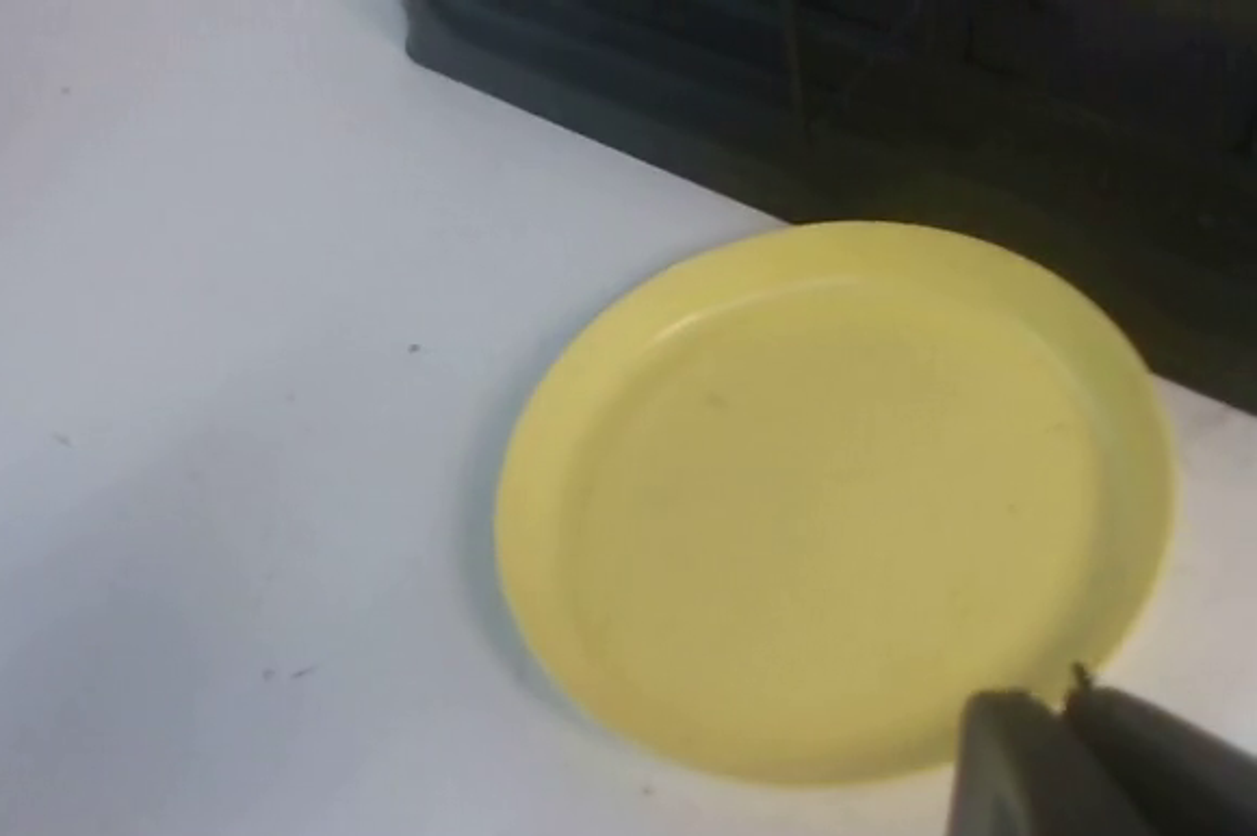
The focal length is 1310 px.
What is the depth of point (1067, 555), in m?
0.366
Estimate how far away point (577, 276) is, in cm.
46.7
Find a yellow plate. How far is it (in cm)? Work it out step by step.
Location: (839, 486)
Endpoints: (497, 502), (1171, 502)
Apparent size = 1171 - 497 = 674 px
Real size ≈ 19.1 cm
Distance = focal length * real size / apparent size = 1310 * 19.1 / 674 = 37.1 cm
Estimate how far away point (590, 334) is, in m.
0.432
